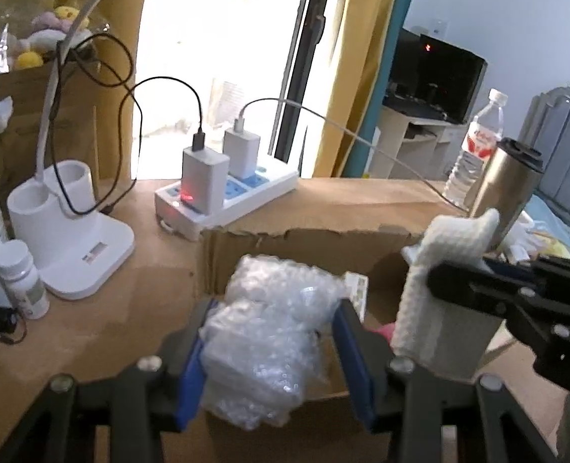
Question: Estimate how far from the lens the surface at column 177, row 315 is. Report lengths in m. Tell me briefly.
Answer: The surface at column 177, row 315 has a depth from the camera of 0.228 m.

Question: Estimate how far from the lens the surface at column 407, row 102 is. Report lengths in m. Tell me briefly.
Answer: The surface at column 407, row 102 has a depth from the camera of 1.388 m.

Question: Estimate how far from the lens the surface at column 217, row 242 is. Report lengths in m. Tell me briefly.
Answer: The surface at column 217, row 242 has a depth from the camera of 0.218 m.

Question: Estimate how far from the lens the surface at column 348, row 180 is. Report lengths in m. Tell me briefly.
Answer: The surface at column 348, row 180 has a depth from the camera of 0.490 m.

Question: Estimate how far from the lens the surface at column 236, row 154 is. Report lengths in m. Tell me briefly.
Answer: The surface at column 236, row 154 has a depth from the camera of 0.352 m.

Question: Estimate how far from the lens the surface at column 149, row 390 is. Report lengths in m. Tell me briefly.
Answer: The surface at column 149, row 390 has a depth from the camera of 0.067 m.

